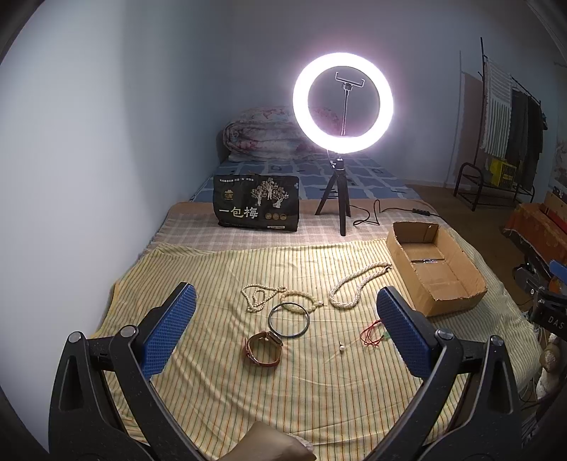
Question: How far away from the viewer does pixel (315, 342) sit? In m, please.
Answer: Approximately 0.311 m

Question: Pixel (423, 139) or pixel (289, 106), which one's closer?
Answer: Pixel (289, 106)

Question: Estimate how far from the lens pixel (413, 139) is. In m, please.
Answer: Approximately 1.689 m

Question: Is pixel (345, 199) farther from the camera than pixel (329, 75), or is it the other way around?
Answer: Pixel (345, 199)

